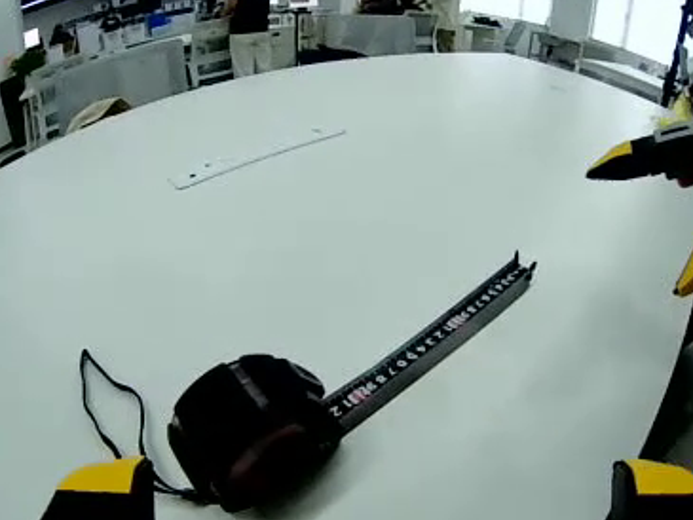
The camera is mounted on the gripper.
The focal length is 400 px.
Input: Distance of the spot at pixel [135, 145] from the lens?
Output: 0.687 metres
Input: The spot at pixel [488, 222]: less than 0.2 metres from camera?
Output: no
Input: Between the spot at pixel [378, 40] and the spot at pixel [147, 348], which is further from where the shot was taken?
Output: the spot at pixel [378, 40]
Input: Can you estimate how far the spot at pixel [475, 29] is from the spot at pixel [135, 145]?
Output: 5.239 metres
